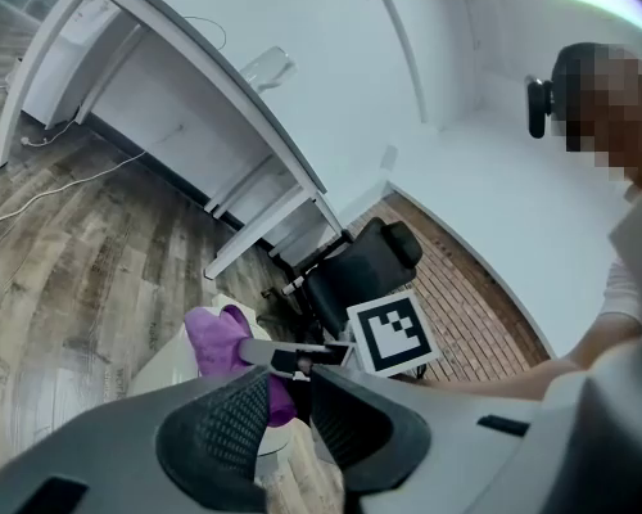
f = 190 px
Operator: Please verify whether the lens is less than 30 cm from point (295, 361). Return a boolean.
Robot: true
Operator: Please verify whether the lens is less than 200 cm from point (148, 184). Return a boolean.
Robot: true
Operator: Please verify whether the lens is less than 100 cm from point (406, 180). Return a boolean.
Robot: false
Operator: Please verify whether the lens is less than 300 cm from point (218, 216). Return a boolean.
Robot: true
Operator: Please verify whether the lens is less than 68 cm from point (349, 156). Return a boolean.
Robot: false
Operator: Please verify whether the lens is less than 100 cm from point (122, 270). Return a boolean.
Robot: true
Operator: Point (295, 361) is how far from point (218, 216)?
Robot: Close to 155 cm.
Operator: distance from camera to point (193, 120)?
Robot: Somewhere near 93 cm.
